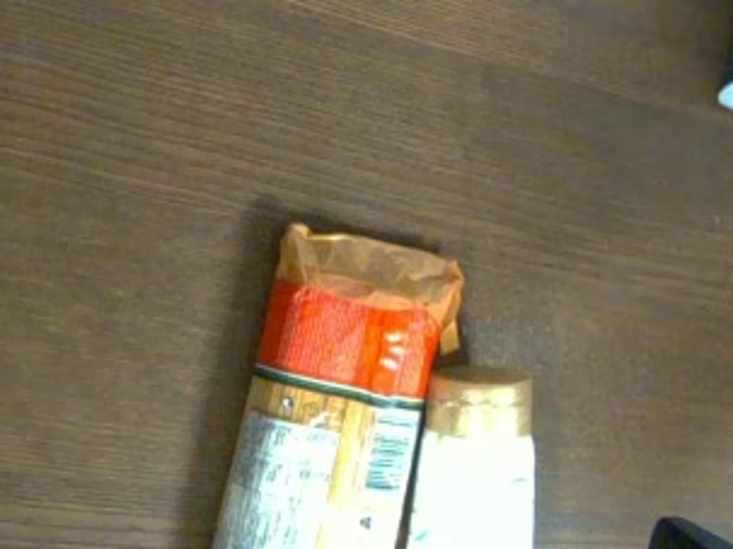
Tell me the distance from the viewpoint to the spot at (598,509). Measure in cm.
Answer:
Depth: 43.7 cm.
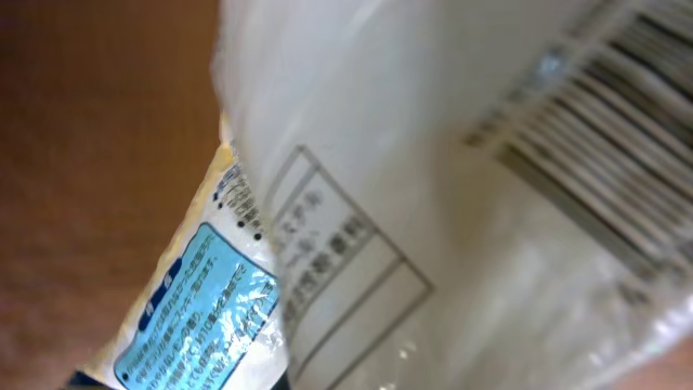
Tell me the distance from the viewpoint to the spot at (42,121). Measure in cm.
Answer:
Depth: 28.4 cm.
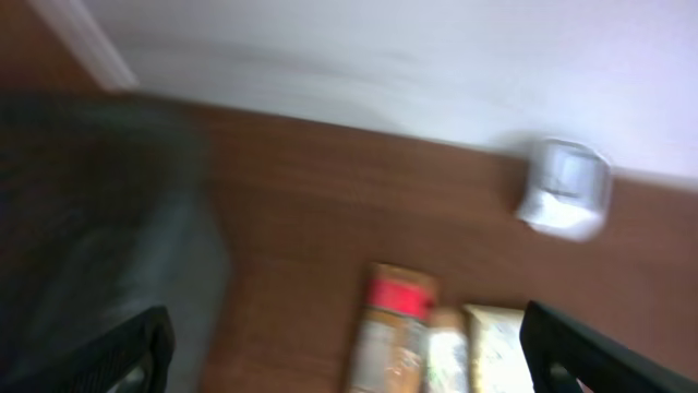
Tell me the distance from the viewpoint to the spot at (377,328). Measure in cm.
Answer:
Depth: 46.5 cm.
